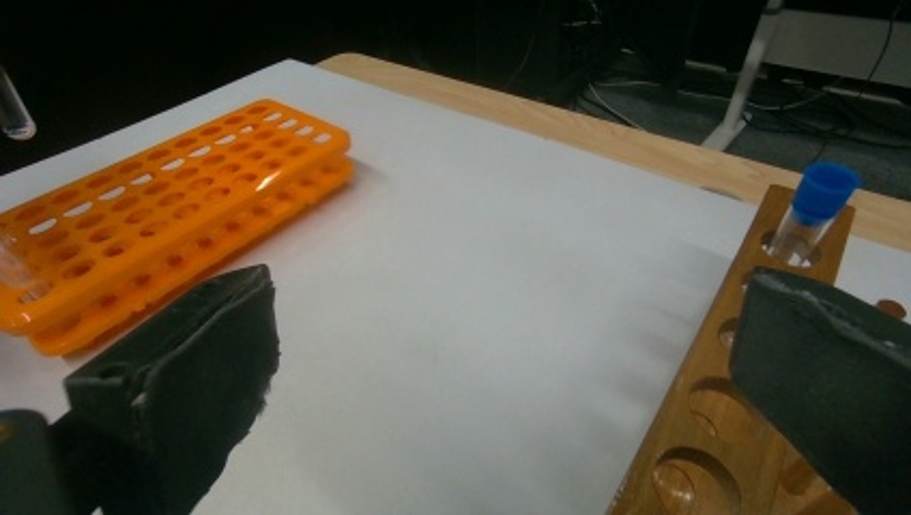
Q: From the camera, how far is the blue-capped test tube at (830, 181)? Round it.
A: About 16 cm from the camera.
